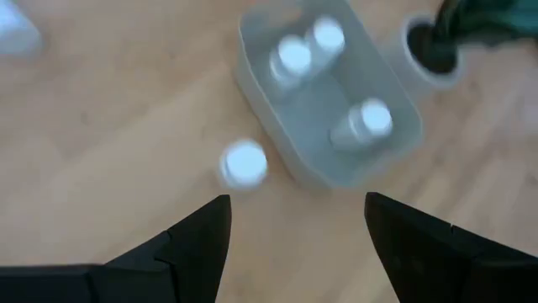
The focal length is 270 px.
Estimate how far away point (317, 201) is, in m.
0.320
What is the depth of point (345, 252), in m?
0.316
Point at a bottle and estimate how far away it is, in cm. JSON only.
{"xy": [244, 161], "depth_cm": 23.4}
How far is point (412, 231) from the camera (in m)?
0.075
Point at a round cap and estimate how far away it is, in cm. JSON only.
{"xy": [294, 50], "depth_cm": 26.9}
